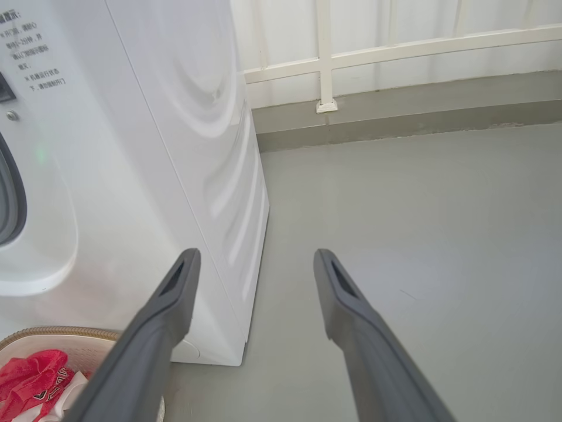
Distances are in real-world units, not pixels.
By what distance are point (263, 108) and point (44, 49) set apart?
1137 mm

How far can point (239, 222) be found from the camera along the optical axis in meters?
0.509

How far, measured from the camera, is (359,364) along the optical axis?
72 millimetres

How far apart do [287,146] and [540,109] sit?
2.596 ft

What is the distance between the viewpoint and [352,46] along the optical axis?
1.102m

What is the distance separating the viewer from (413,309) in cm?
54.8

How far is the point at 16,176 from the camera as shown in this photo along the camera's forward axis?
26.2 centimetres

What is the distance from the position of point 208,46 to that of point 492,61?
3.855 ft

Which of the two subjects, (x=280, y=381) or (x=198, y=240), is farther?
(x=280, y=381)

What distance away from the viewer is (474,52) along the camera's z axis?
113.5 cm

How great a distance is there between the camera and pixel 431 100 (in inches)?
42.23

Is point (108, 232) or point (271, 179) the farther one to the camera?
point (271, 179)

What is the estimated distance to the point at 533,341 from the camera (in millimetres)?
478

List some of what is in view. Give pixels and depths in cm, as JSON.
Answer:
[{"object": "low ledge", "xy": [400, 99], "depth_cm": 112.5}]

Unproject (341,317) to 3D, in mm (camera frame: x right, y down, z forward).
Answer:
(18, 32, 86)

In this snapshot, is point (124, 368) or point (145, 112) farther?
point (145, 112)

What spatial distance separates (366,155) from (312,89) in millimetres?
386

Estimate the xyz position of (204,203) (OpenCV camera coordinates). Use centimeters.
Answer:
(-9.8, -1.0, 35.6)
